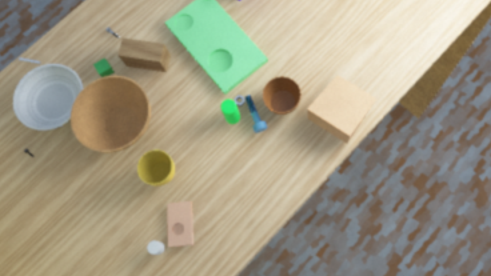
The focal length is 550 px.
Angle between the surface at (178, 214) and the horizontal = 0 deg
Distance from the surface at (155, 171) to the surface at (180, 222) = 9.6 cm
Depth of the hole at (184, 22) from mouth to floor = 0.6 cm
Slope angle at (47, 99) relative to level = 0 deg
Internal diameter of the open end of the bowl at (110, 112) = 12.2 cm
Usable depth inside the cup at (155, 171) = 4.9 cm
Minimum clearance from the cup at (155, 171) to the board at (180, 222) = 3.0 cm
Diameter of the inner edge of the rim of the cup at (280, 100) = 6.1 cm
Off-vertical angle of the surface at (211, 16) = 90 deg
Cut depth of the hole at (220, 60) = 1.0 cm
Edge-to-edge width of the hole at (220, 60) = 4.4 cm
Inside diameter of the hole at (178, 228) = 1.9 cm
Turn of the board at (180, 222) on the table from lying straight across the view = 86 deg
